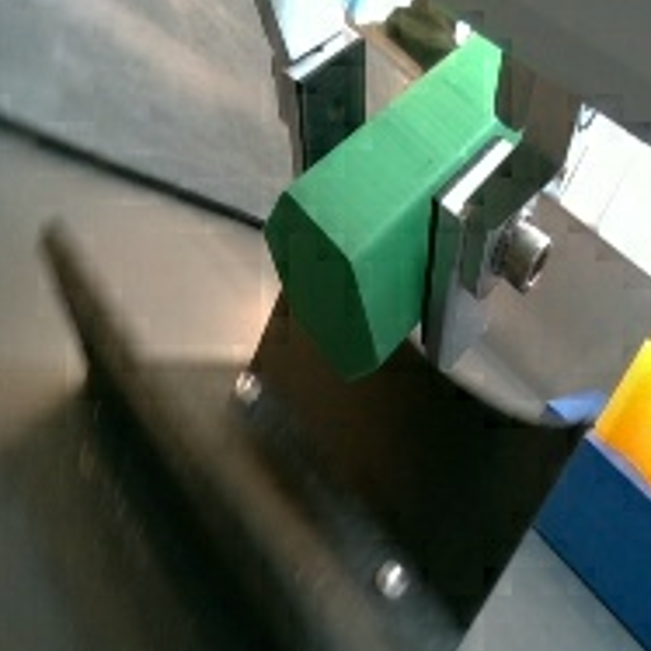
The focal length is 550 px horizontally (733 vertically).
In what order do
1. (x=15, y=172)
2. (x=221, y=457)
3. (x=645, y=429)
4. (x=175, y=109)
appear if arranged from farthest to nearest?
(x=175, y=109) > (x=645, y=429) > (x=15, y=172) > (x=221, y=457)

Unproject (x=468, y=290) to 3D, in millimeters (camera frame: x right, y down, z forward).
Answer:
(31, -6, 117)

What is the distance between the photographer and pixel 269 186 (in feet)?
1.434

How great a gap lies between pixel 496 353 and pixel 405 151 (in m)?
0.507

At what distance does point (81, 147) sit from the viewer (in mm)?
311

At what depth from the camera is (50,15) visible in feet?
1.010

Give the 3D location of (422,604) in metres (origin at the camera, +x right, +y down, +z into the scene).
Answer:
(0.032, 0.069, 0.174)

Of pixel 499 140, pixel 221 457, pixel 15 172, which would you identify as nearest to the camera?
pixel 499 140

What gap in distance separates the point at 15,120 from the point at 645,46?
298 millimetres

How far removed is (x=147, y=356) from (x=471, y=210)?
0.462 feet

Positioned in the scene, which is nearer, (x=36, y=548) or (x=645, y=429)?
(x=36, y=548)

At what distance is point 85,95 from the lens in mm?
317

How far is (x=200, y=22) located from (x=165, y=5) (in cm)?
3.1

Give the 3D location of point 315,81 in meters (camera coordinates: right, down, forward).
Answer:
(-0.002, -0.045, 0.137)

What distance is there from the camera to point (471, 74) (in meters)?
0.130

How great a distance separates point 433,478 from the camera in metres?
0.184

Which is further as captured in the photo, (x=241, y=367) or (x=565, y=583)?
(x=565, y=583)

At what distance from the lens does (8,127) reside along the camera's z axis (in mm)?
287

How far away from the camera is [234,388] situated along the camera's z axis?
0.208 m

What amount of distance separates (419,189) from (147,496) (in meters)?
0.096

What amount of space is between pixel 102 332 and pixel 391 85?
1.880 ft

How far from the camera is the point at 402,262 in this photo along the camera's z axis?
0.374 feet

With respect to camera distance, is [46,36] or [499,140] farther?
[46,36]
